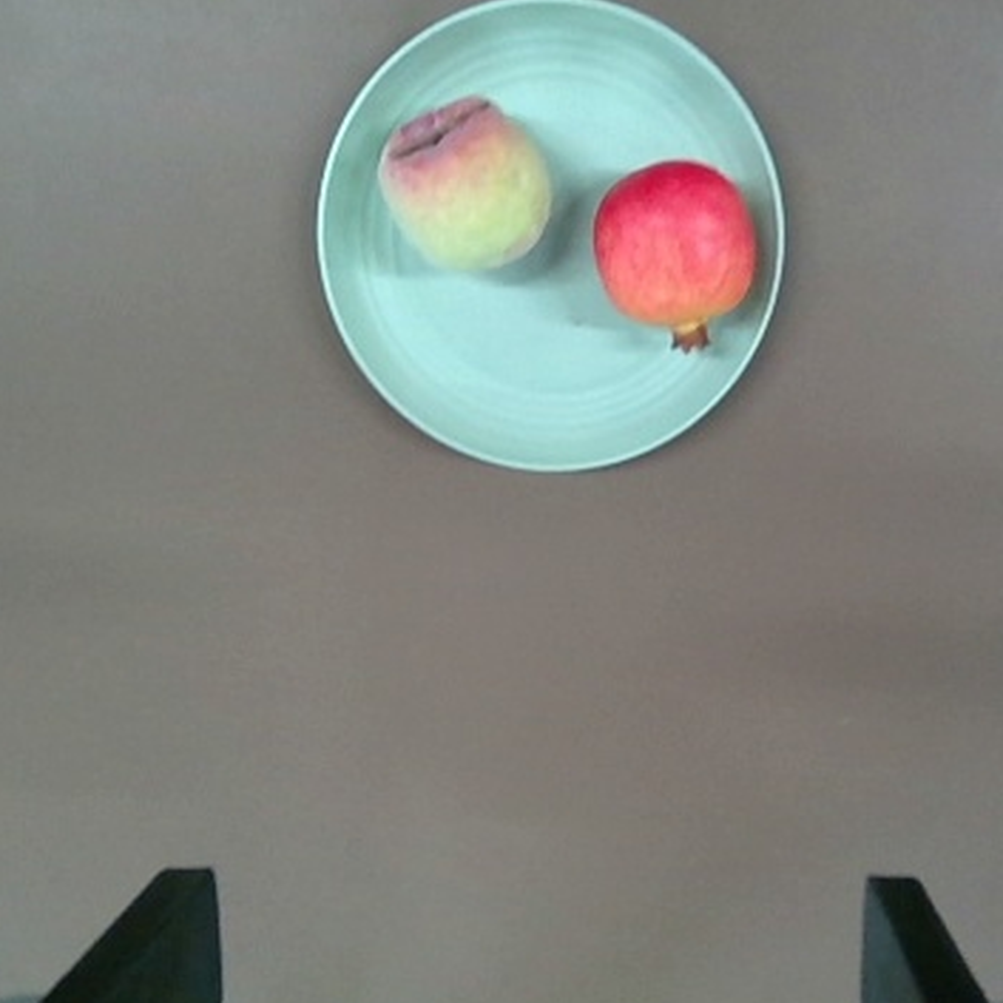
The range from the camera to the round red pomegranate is 484 mm.
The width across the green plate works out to 226 mm.
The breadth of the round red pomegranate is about 79 mm.
